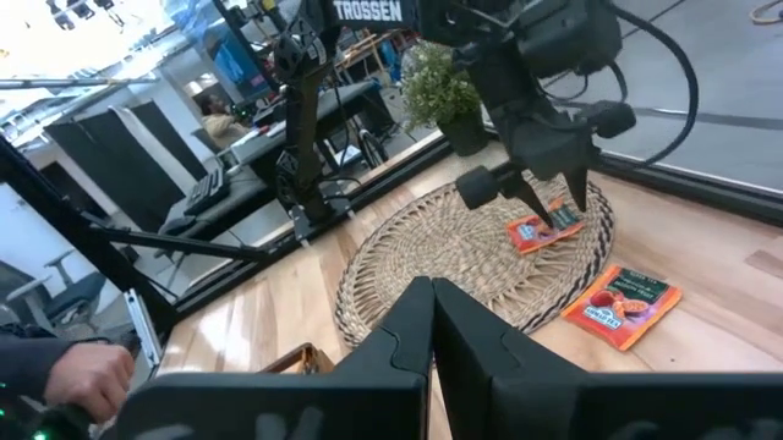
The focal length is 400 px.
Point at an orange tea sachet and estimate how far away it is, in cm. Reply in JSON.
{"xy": [627, 300], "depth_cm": 34.8}
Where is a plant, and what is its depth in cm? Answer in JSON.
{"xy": [438, 91], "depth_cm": 66.2}
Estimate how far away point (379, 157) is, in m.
1.67
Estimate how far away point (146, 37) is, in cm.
408.6
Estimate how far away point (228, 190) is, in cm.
122.6
